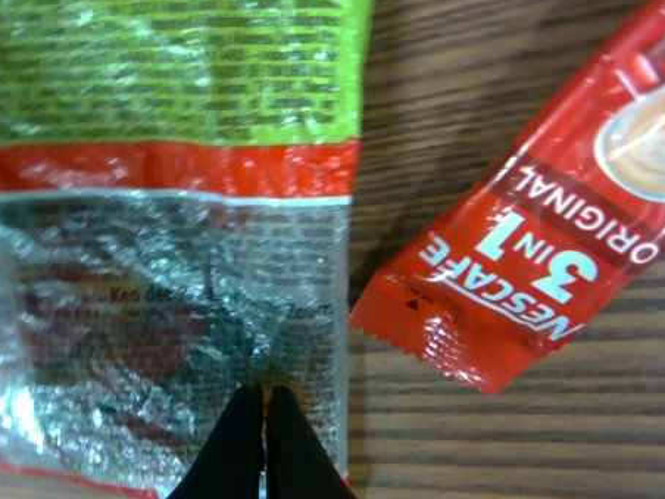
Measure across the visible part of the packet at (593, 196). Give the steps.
Physical size ≈ 2.8 cm
Edges: (527, 130), (657, 260)
Size in the image = √((657 − 527)² + (260 − 130)²) = 184 px
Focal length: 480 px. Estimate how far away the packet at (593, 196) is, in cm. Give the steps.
Depth = focal length × physical size ÷ size in the image = 480 × 2.8 ÷ 184 = 7.3 cm
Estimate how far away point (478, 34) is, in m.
0.07
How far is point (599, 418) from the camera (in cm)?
9.7
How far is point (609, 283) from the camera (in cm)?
7.4
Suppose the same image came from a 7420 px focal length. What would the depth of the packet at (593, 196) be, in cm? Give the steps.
Depth = focal length × physical size ÷ size in the image = 7420 × 2.8 ÷ 184 = 112.9 cm
